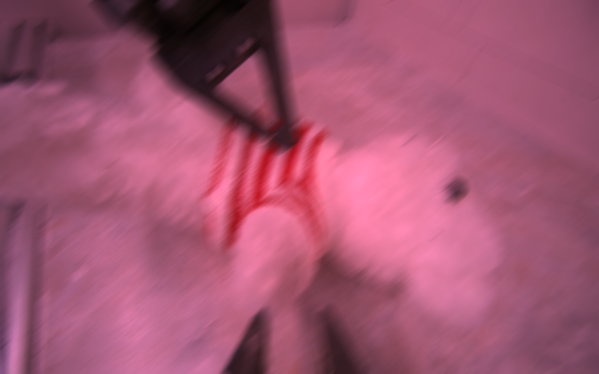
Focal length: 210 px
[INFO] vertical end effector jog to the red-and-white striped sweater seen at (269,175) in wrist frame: 1.5 inches up.
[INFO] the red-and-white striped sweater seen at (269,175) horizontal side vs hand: Left.
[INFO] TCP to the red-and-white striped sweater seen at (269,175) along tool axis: 2.8 inches.
